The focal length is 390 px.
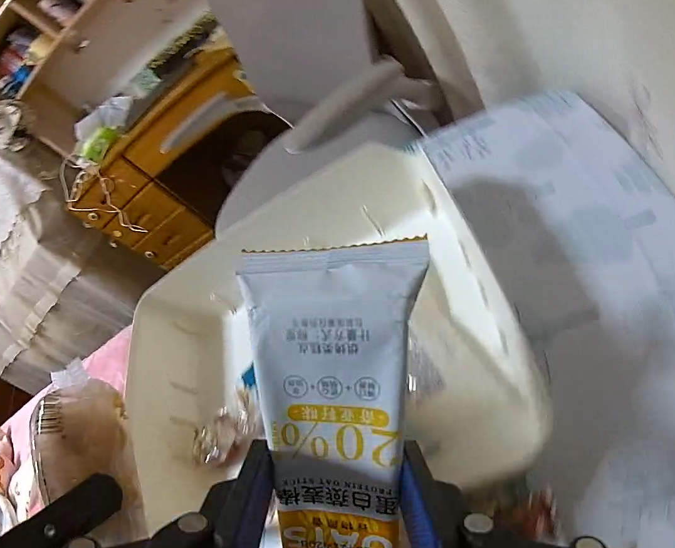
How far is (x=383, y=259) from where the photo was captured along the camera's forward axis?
0.102 m

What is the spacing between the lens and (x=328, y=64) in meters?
0.690

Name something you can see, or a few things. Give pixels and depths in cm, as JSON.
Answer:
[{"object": "oat bar", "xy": [333, 358], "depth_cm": 10.1}]

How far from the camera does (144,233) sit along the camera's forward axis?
1.338 m

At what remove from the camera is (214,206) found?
1.449 m

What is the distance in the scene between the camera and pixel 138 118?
1.055 m

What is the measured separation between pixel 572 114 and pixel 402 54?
42.1 cm

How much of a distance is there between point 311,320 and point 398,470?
5.0cm

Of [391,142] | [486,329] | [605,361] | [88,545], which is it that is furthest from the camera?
[391,142]

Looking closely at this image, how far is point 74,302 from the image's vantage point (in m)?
1.399

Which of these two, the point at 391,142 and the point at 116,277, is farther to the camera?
the point at 116,277

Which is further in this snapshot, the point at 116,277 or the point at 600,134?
the point at 116,277

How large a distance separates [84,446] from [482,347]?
25.9 centimetres

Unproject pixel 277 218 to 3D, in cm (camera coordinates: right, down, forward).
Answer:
(-5.1, -4.9, 32.9)

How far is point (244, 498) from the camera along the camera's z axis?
7.8cm

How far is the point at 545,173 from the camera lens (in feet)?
0.984

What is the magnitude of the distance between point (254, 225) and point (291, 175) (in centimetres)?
56.6

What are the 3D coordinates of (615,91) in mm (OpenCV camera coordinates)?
(249, -184, 255)
